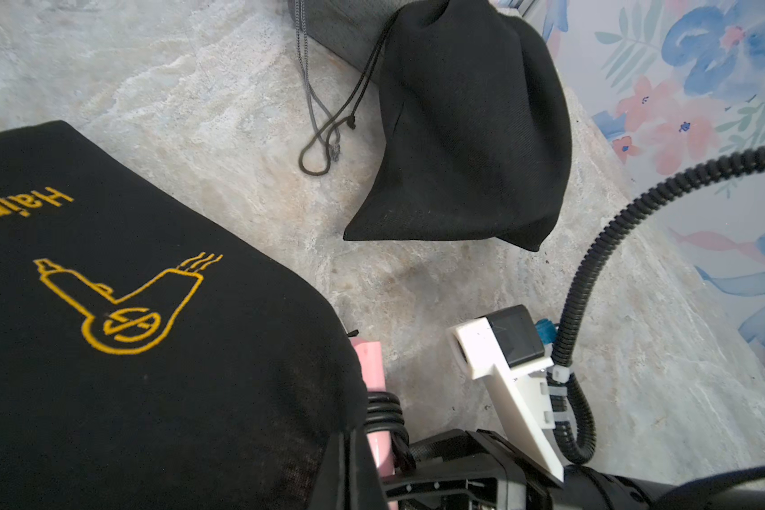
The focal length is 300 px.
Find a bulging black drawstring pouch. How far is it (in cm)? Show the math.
Pixel: (476, 126)
Opposite edges: (381, 112), (571, 153)
Size in the image = √((571 − 381)² + (153 − 112)²) = 194 px
True size ≈ 15.0 cm
Depth = focal length × true size ÷ size in the image = 300 × 15.0 ÷ 194 = 23.2 cm
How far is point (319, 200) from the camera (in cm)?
27.7
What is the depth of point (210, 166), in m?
0.256
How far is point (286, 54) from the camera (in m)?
0.326
